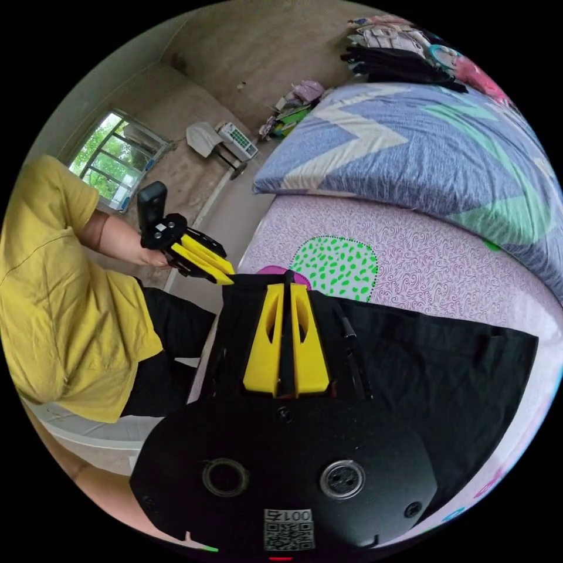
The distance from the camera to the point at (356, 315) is 14.4 cm.
